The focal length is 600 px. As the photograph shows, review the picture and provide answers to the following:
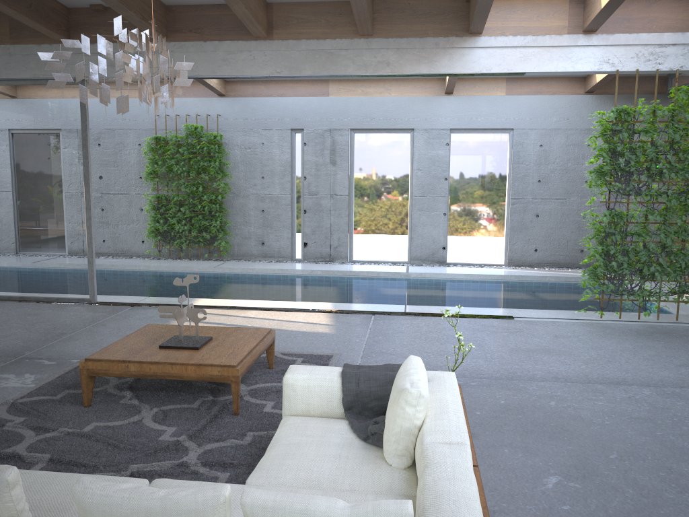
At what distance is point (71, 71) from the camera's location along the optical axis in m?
7.02

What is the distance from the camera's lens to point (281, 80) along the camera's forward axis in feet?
36.3

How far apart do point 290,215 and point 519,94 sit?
15.4 ft

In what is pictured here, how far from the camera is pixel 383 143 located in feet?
36.0

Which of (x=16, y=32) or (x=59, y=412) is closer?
(x=59, y=412)

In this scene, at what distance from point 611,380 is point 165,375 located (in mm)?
3417

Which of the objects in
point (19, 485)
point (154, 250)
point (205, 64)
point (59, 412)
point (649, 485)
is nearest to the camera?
point (19, 485)

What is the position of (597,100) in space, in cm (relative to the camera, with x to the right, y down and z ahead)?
(440, -274, 1038)

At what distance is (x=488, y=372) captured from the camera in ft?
16.2

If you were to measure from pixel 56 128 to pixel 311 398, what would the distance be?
573cm

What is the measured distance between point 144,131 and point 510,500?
1029cm

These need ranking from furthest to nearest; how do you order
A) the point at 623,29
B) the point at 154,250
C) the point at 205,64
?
1. the point at 154,250
2. the point at 205,64
3. the point at 623,29

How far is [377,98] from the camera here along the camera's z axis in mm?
10814

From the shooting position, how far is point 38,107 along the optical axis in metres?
7.27

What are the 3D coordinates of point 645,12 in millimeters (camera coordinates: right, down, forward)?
(3128, -2555, 6198)

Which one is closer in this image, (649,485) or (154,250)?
(649,485)

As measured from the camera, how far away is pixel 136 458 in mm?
3330

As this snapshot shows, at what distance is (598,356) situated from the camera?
213 inches

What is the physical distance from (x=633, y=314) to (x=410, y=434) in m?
5.53

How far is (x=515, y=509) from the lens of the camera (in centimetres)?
288

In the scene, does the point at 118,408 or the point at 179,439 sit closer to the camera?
the point at 179,439

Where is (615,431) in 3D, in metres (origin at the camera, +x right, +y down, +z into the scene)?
(1.72, 1.10, 3.79)

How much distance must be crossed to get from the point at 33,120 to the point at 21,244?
1551 millimetres
